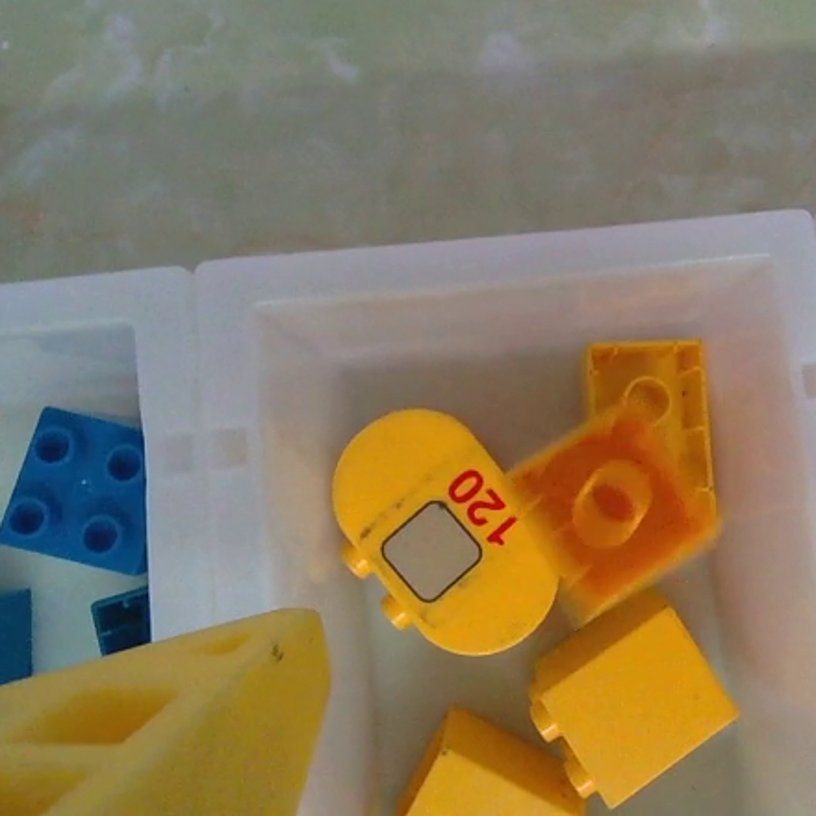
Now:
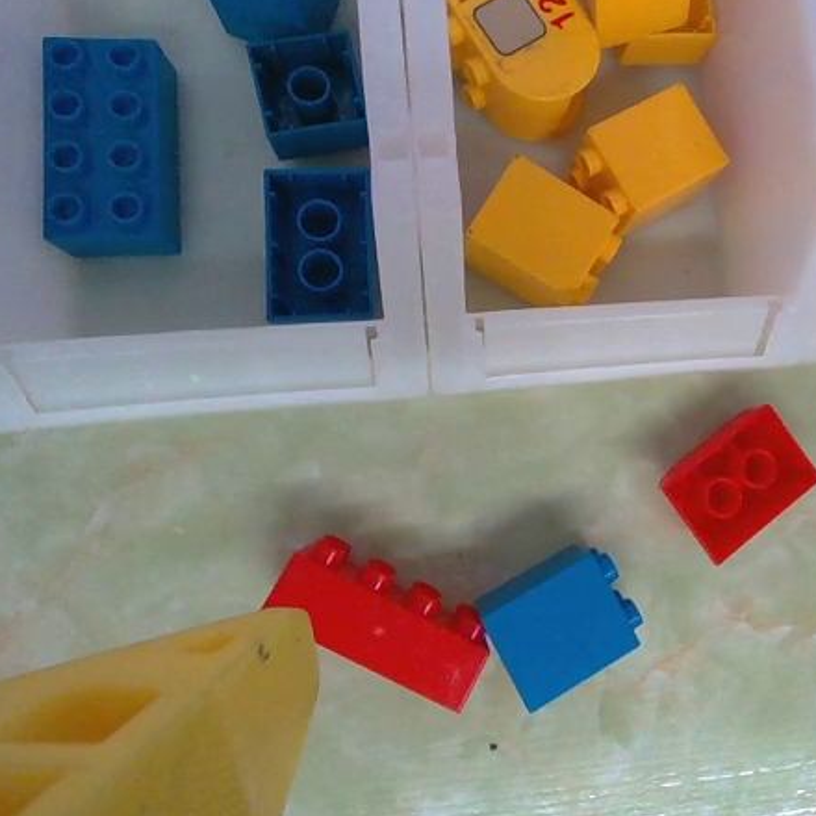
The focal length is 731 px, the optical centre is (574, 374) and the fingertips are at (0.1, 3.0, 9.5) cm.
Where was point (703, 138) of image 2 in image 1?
[702, 687]
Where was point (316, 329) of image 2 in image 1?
out of view
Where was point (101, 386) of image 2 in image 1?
out of view
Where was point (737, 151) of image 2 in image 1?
[754, 680]
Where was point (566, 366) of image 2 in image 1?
out of view
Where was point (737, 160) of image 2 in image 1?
[753, 697]
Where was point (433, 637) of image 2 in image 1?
out of view
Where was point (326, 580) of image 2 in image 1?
out of view
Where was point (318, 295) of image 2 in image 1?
out of view
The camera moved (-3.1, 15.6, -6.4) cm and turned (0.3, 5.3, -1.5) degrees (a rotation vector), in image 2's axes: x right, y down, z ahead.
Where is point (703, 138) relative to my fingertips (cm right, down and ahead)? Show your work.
Match in image 1: (702, 687)
Lens distortion: small
With the camera's turn undone = (702, 687) rotated by (-0.3, -5.3, 1.5) degrees = (625, 690)
Shift in y = 690 - 138 = 552 px
Pixels from centre = 690 - 374 = 316 px
Depth = (focal length · move down - pixels from centre · move ahead) / shift = (731 · 15.6 - 316 · (-6.4)) / 552 = (11403.6 - (-2022.4)) / 552 = 13426 / 552 = 24.3 cm
Right of the camera = (x - centre x) · depth / focal length = (703 - 574) · 24.3 / 731 = 4.3 cm
Down from the camera = (y - centre y) · depth / focal length = (138 - 374) · 24.3 / 731 = -7.8 cm
From the fingertips = (right, down, depth) - fingertips = (4.3, -7.8, 24.3) - (0.1, 3.0, 9.5) = (4.2, -10.8, 14.8) cm
Between the fingers? no
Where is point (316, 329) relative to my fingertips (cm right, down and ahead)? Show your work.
Match in image 1: out of view, so can't triangulate
Estimated depth ≈ 20.0 cm
Right of the camera = (x - centre x) · depth / focal length = (316 - 574) · 20.0 / 731 = -7.1 cm
Down from the camera = (y - centre y) · depth / focal length = (329 - 374) · 20.0 / 731 = -1.2 cm
From the fingertips = (right, down, depth) - fingertips = (-7.1, -1.2, 20.0) - (0.1, 3.0, 9.5) = (-7.2, -4.2, 10.5) cm
Between the fingers? no
